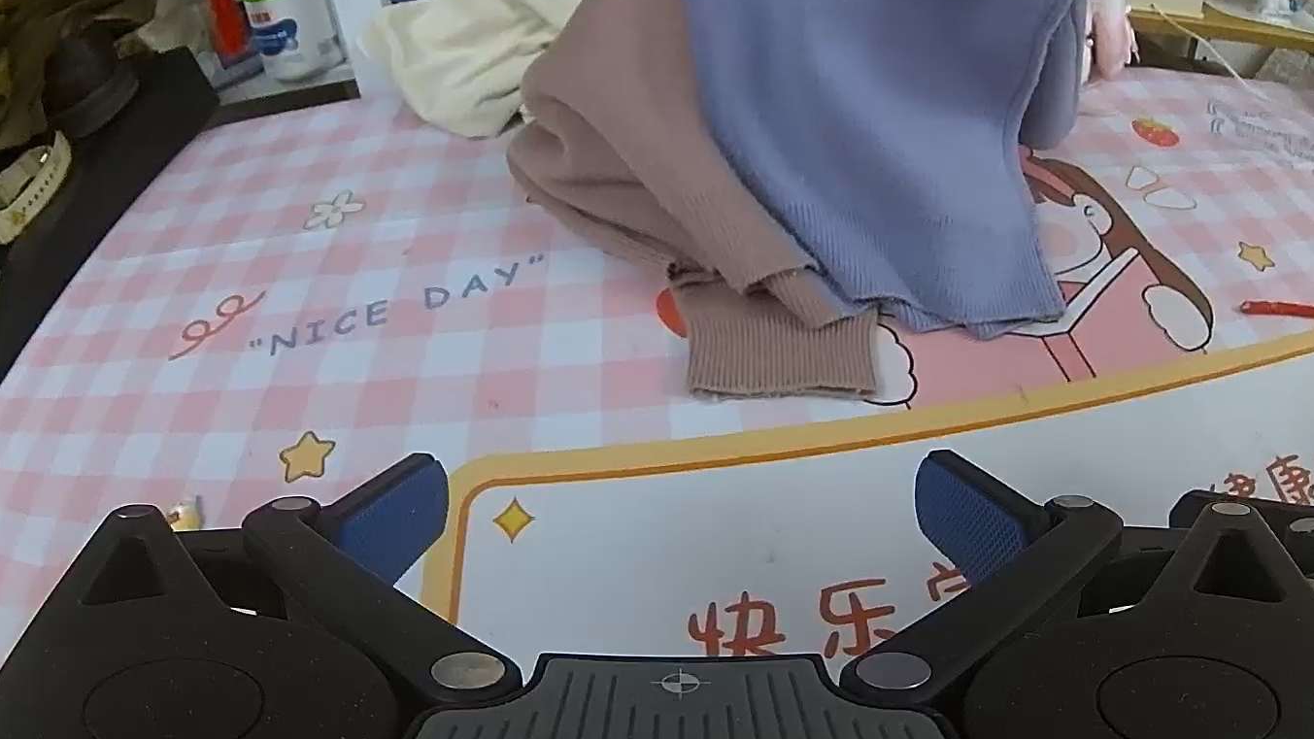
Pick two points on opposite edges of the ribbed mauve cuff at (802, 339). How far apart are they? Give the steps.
Physical size: about 7.6 cm
Endpoints: (688, 339), (872, 339)
Size in pixels = 872 - 688 = 184 px
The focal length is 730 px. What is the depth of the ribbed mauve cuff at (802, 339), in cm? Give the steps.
Distance from the camera = focal length * physical size / size in pixels = 730 * 7.6 / 184 = 30.2 cm
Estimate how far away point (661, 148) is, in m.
0.301
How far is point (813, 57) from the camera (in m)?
0.286
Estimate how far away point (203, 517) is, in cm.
24.0
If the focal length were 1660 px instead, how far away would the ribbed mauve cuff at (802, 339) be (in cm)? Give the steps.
Distance from the camera = focal length * physical size / size in pixels = 1660 * 7.6 / 184 = 68.6 cm
